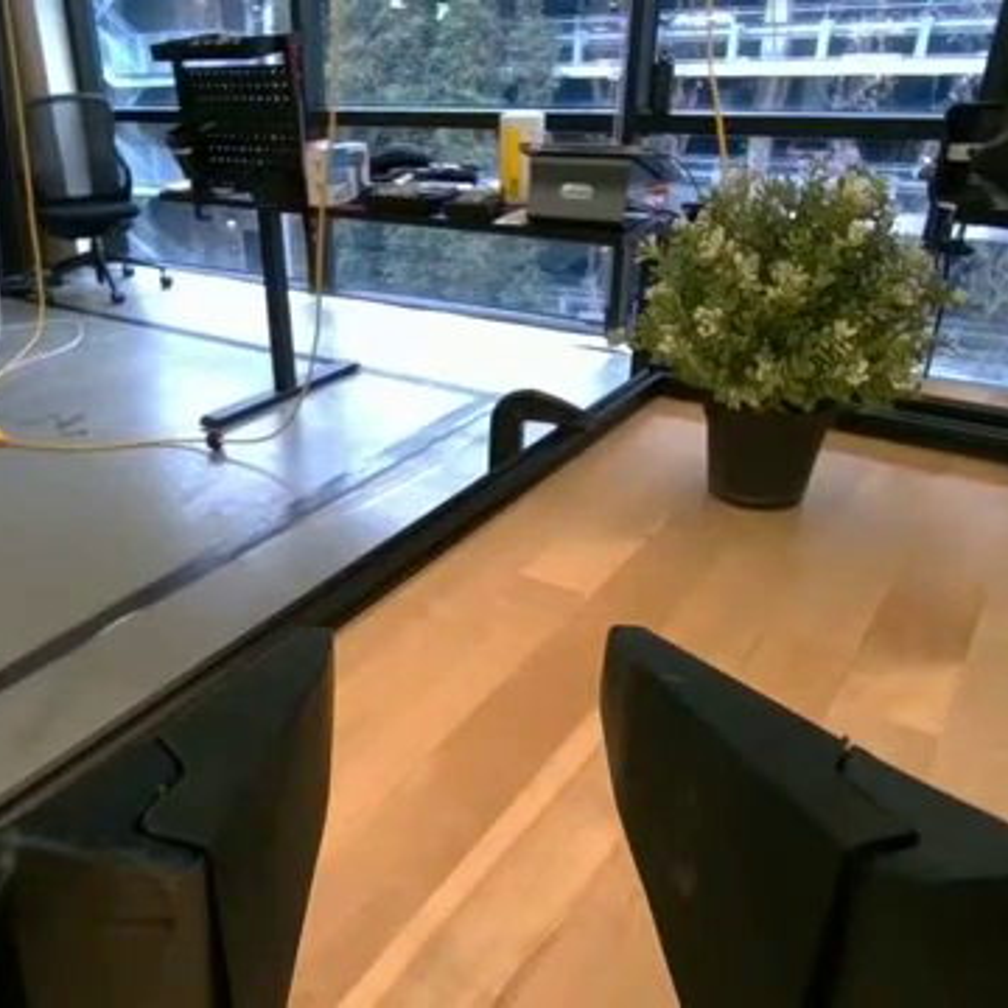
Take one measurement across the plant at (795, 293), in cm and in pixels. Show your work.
Actual size ≈ 14.5 cm
Edges: (795, 177), (795, 407)
Size in pixels = 407 - 177 = 230 px
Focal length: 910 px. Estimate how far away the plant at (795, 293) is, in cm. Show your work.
Distance = focal length * actual size / size in pixels = 910 * 14.5 / 230 = 57.4 cm
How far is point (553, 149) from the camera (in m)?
2.10
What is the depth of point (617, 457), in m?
0.71
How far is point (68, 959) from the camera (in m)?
0.04
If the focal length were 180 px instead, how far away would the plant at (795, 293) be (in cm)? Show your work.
Distance = focal length * actual size / size in pixels = 180 * 14.5 / 230 = 11.3 cm
